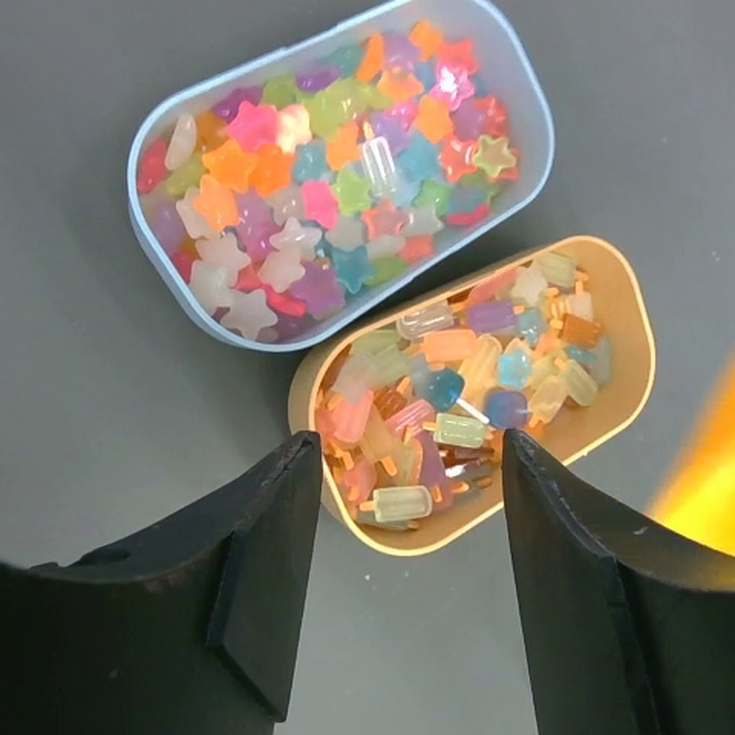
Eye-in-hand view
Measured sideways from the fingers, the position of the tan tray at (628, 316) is 11.7 cm to the right.
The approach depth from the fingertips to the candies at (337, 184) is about 15.2 cm.
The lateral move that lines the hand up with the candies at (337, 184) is 3.3 cm to the left.
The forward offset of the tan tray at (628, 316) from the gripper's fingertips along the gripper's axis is 14.7 cm.
